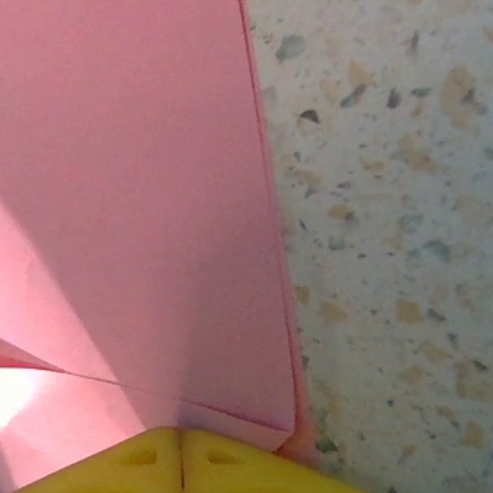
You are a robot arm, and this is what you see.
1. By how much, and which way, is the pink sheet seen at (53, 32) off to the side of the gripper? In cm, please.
My estimate is 2.2 centimeters left.
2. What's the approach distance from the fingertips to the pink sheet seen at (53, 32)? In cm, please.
Approximately 2.9 centimeters.
